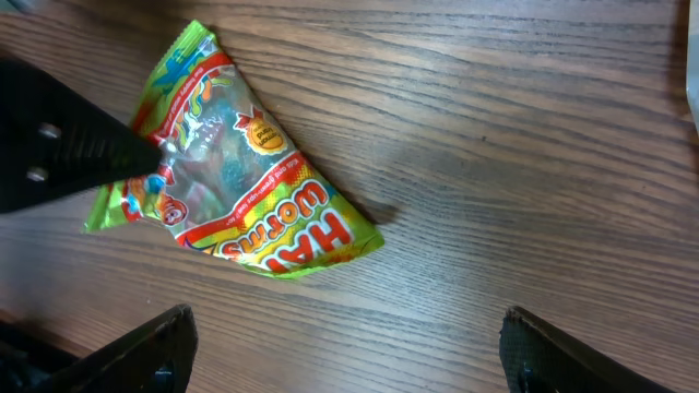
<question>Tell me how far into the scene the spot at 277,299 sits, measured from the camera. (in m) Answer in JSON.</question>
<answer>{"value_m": 0.269}</answer>
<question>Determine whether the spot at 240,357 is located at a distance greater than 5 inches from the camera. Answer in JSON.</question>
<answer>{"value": true}</answer>
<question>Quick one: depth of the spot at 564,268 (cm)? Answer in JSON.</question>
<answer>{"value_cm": 19.2}</answer>
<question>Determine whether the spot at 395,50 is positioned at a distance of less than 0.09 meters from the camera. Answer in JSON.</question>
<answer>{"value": false}</answer>
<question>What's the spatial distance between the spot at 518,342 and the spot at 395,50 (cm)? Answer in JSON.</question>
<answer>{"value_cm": 14.9}</answer>
